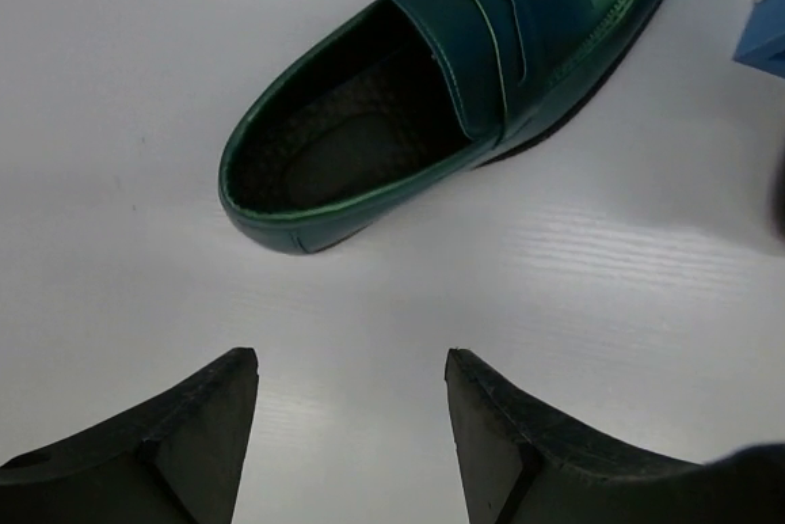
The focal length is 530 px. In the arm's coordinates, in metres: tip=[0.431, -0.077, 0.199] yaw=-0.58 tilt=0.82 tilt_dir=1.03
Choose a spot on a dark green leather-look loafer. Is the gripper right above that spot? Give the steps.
Dark green leather-look loafer: at (471, 61)
Where the gripper would land: (374, 305)
Offset right in the picture: about 0.047 m
Offset up in the picture: about 0.113 m
Picture right, in the arm's axes = (cos(yaw), sin(yaw)) = (cos(-0.58), sin(-0.58)) = (0.836, -0.548)
Picture up, in the arm's axes = (-sin(yaw), cos(yaw)) = (0.548, 0.836)
Move = offset right * picture right + offset up * picture up = 0.047 * (0.836, -0.548) + 0.113 * (0.548, 0.836) = (0.101, 0.069) m
New position = tip + move = (0.431, -0.077) + (0.101, 0.069) = (0.532, -0.008) m
Length of the move = sqrt(0.101^2 + 0.069^2) = 0.122 m
Lined up (within 0.02 m)? 0.122 >= 0.02, so no
